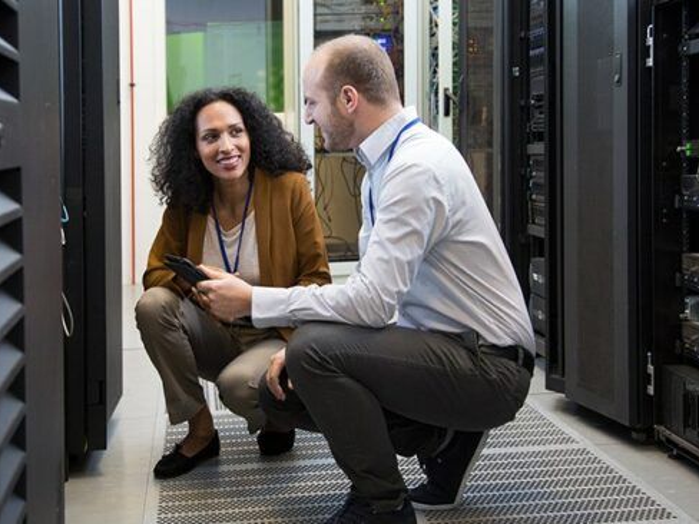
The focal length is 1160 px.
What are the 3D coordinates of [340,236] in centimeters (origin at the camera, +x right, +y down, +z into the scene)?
(-6, -17, 773)

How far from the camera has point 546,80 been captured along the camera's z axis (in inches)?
144

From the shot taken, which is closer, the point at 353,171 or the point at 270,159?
the point at 270,159

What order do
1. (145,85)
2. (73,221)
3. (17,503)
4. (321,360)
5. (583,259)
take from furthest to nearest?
(145,85) → (583,259) → (73,221) → (321,360) → (17,503)

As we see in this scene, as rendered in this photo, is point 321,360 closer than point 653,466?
Yes

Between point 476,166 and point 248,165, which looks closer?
point 248,165

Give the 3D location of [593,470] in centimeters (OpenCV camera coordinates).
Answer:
(64, 55, 306)

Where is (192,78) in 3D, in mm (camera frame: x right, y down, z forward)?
(-1005, -1179, 7393)

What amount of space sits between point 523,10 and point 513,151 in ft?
1.70

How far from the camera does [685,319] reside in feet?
10.5

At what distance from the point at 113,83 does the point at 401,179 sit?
111cm

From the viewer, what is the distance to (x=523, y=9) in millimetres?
4300

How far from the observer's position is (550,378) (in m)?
3.78

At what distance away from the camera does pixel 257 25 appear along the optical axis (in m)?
7.47

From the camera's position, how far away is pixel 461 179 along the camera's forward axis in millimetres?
2488

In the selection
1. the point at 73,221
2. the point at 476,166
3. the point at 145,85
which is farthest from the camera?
the point at 145,85

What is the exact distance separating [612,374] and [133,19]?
15.3ft

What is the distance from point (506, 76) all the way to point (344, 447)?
2264 millimetres

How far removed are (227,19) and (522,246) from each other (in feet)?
12.1

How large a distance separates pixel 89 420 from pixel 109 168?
2.20 ft

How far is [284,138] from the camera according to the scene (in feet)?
10.3

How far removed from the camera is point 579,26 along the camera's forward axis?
11.4 ft

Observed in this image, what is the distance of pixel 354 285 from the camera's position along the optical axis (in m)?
2.43
